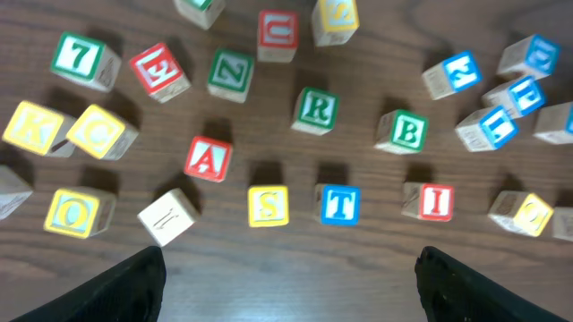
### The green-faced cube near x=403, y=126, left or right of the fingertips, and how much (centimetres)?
9.6 cm to the right

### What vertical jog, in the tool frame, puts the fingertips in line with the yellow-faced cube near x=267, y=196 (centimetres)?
5.0 cm down

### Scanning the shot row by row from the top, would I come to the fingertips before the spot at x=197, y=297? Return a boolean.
true

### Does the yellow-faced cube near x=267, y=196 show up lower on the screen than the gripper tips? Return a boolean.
false

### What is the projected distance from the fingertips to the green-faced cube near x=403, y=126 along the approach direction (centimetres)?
~15.9 cm

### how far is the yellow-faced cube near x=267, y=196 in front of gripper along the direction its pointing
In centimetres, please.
~11.8 cm

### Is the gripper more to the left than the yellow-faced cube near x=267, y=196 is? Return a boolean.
false

